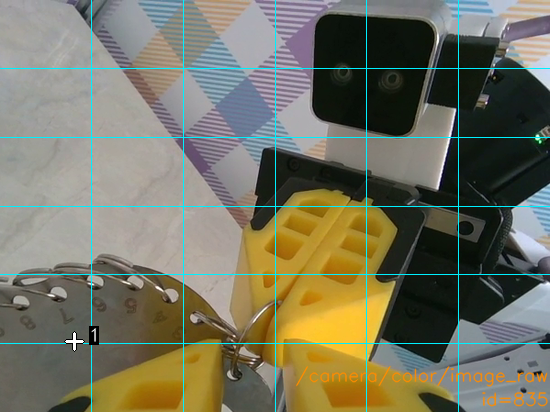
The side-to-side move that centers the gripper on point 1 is five centimetres left.
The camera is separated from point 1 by nine centimetres.
